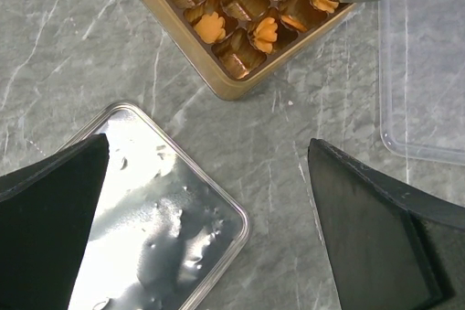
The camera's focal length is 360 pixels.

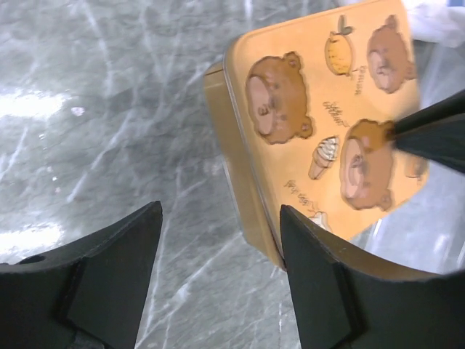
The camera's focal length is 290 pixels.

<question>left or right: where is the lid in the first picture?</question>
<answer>Right</answer>
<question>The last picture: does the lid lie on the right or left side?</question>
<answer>Right</answer>
